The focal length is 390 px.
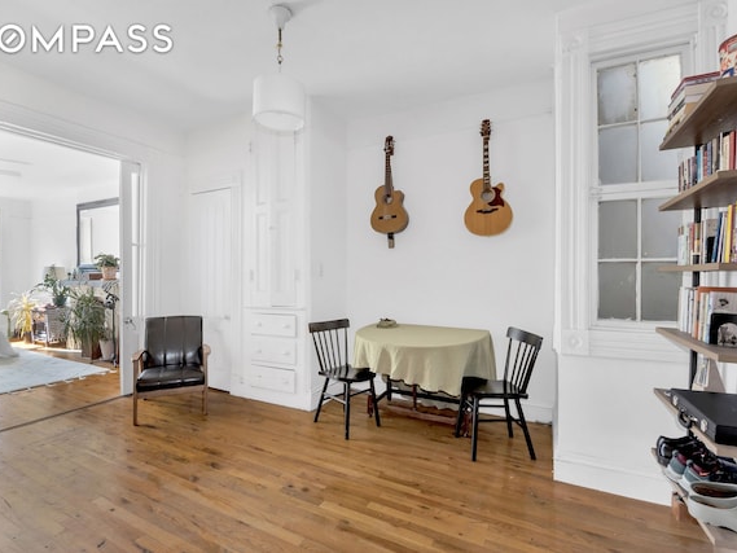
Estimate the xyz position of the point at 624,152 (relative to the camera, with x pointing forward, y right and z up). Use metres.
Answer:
(2.47, 1.58, 0.77)

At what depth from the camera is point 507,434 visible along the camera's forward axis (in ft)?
10.4

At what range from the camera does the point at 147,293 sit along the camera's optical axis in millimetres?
4077

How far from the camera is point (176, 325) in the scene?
3.80 m

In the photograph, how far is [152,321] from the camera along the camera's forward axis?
371 cm

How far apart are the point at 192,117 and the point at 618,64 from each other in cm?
381

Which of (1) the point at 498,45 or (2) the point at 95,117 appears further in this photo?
(2) the point at 95,117

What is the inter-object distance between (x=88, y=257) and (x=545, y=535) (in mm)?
7540

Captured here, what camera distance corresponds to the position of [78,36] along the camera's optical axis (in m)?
2.70

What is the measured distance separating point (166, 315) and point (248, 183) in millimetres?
1769

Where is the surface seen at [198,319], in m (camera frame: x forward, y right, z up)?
(3.88, -1.72, -0.44)

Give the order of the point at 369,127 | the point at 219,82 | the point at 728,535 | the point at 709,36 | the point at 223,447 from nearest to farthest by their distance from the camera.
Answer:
1. the point at 728,535
2. the point at 709,36
3. the point at 223,447
4. the point at 219,82
5. the point at 369,127

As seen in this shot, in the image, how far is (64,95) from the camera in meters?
3.36

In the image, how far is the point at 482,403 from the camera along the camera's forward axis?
3.56 meters

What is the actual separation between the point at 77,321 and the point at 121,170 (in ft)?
9.76

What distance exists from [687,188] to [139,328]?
15.0 feet

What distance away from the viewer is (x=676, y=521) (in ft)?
6.87

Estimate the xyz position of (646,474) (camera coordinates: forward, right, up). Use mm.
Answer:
(2283, 1591, -1135)

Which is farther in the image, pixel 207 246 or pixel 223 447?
pixel 207 246

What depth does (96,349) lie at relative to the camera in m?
5.65

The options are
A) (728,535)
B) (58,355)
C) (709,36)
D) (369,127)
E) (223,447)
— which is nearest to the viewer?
(728,535)

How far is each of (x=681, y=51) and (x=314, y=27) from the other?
225 cm

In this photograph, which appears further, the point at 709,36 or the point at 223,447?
the point at 223,447
